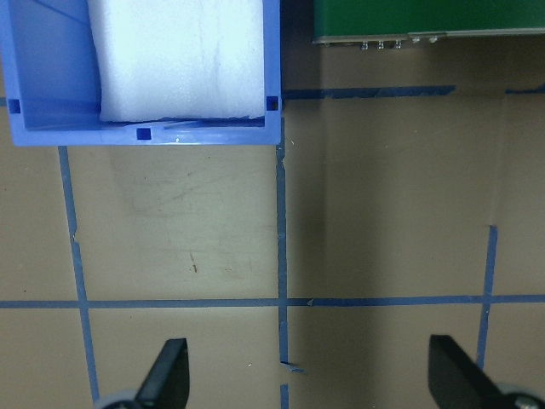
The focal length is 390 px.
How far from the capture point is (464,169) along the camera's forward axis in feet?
1.396

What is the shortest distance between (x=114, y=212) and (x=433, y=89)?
1.211 feet

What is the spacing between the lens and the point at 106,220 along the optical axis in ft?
1.464

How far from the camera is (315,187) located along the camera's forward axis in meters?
0.433

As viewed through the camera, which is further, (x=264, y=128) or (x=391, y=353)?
(x=391, y=353)

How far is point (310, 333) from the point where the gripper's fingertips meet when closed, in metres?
0.330

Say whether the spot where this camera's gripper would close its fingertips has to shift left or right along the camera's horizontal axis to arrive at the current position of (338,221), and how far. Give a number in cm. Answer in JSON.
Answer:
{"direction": "right", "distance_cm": 5.8}

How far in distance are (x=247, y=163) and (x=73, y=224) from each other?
21.1 centimetres

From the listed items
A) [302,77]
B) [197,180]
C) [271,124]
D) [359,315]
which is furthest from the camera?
[359,315]

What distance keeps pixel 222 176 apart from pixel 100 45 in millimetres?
174

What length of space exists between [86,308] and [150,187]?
171 millimetres

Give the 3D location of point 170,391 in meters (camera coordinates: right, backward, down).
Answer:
(-0.033, -0.124, 0.059)

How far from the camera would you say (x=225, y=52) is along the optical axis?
38.0 cm

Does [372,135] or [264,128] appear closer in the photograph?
[264,128]

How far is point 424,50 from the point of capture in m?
0.399

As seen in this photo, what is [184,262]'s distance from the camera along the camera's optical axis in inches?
17.96

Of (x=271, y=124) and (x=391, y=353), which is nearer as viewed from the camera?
(x=271, y=124)

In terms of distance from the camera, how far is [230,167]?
43.0 centimetres

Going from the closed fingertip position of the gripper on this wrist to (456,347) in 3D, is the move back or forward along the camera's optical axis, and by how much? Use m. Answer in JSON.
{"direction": "back", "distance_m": 0.027}

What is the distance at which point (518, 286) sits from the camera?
0.456 meters

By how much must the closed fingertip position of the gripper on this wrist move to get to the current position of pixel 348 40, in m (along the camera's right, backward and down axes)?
(0.050, -0.174, -0.197)

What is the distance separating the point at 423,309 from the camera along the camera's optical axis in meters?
0.465

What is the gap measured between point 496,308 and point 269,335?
27.1cm

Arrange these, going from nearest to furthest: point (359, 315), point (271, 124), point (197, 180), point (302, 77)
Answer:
1. point (271, 124)
2. point (302, 77)
3. point (197, 180)
4. point (359, 315)

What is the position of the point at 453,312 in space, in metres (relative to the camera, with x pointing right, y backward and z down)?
(0.209, -0.464, 0.128)

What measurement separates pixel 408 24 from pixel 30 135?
31.4 cm

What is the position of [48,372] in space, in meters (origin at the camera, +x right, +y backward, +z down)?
(-0.286, -0.493, 0.213)
